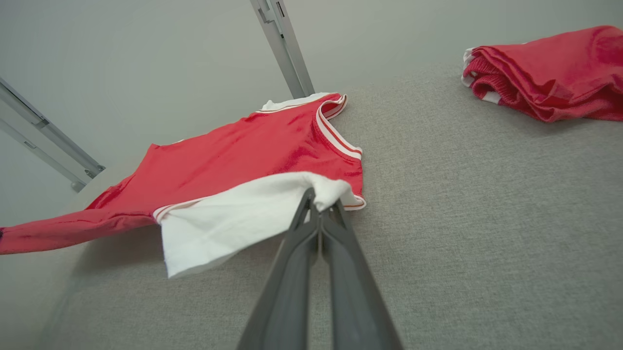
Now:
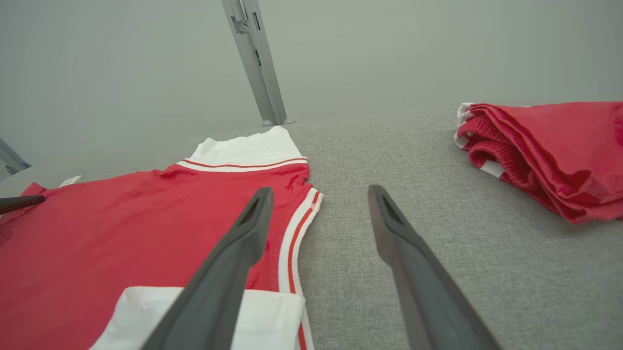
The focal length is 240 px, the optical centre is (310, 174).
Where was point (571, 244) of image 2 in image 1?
[551, 139]
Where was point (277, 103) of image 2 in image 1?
[304, 78]
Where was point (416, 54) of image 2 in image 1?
[431, 13]
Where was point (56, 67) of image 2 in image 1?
[116, 77]
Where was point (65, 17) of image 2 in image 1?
[118, 32]
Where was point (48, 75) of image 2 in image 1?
[110, 85]
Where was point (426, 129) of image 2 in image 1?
[440, 77]
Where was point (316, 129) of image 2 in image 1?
[345, 93]
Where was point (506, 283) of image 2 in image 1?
[497, 168]
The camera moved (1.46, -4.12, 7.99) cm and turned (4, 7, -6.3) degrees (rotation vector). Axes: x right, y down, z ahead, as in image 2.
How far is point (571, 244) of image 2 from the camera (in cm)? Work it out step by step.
Match in image 1: (551, 139)
Lens distortion: too large to triangulate
Estimated depth ≈ 15.3 cm
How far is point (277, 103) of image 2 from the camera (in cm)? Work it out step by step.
Match in image 1: (304, 78)
Lens distortion: small
Corrected for the turn = (304, 78) rotated by (-4, -7, 6.3) degrees = (285, 95)
Disparity in x = 285 - 277 = 8 px, too small to triangulate
Estimated depth ≈ 66.2 cm
